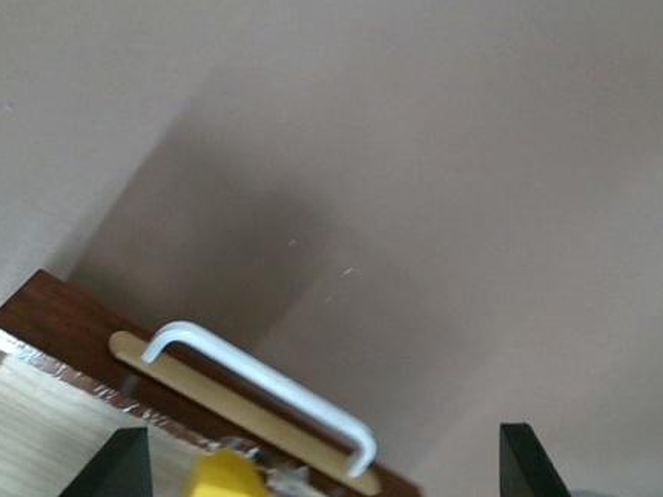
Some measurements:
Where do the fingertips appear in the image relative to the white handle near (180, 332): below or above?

In the image, the fingertips are below the white handle near (180, 332).

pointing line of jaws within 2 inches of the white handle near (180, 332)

no

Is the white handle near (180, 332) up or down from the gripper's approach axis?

You'd move down.

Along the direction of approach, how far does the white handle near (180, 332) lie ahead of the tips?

The white handle near (180, 332) is 188 millimetres ahead.

